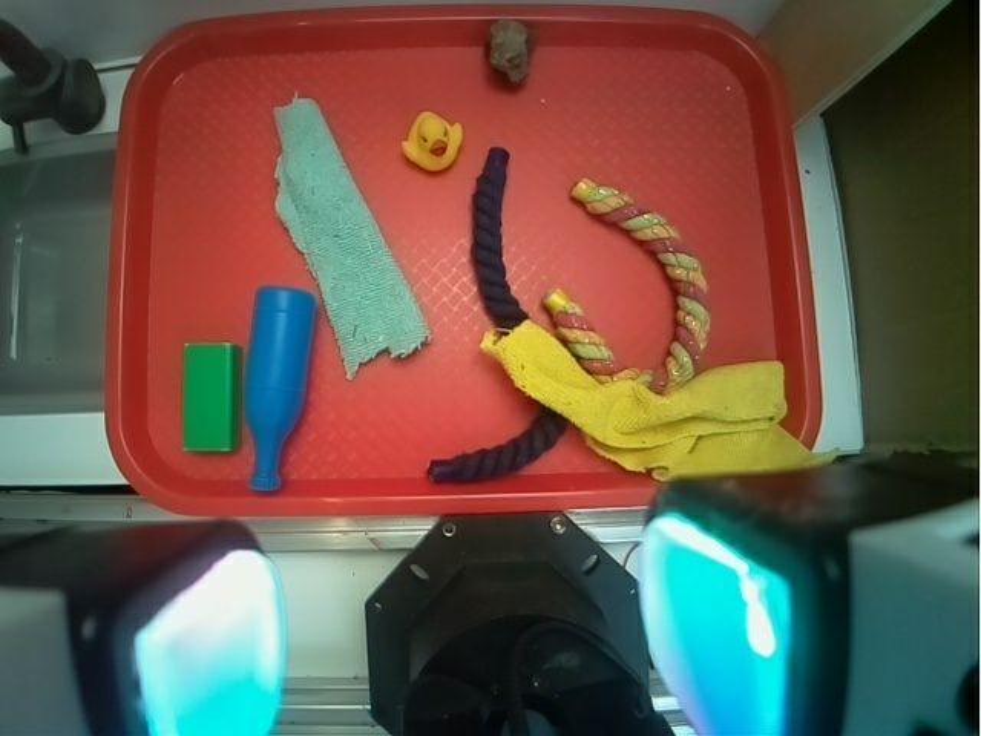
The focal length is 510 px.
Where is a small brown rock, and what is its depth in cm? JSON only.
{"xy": [512, 48], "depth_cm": 28.6}
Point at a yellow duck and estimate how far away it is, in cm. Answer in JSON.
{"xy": [434, 141], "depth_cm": 29.2}
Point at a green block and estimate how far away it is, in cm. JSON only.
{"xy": [212, 399], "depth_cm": 27.6}
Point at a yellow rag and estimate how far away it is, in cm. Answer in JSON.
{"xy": [675, 414], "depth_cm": 27.7}
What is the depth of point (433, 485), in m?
0.283
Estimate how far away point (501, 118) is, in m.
0.304
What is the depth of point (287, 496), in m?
0.274
